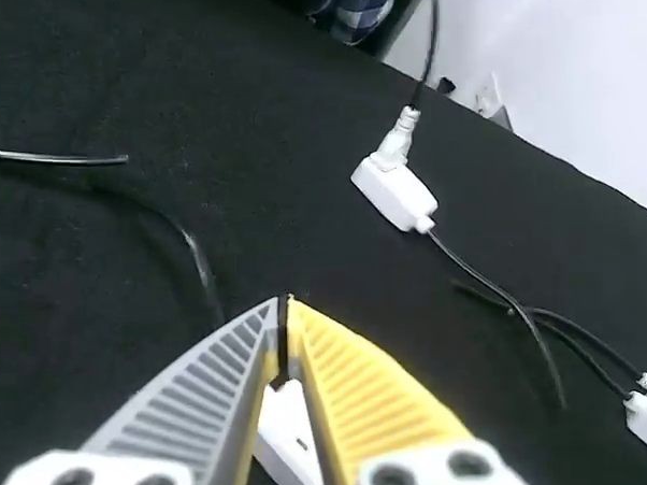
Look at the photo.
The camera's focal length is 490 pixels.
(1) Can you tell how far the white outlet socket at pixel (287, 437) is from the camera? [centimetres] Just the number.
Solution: 18.5
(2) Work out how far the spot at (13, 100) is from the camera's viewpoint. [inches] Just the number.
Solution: 9.6
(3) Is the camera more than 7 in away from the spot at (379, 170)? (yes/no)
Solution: yes
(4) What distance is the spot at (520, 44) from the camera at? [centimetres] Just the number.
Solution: 113.4
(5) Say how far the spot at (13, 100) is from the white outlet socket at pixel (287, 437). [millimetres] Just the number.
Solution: 212
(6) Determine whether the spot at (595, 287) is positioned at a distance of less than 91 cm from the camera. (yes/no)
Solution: yes
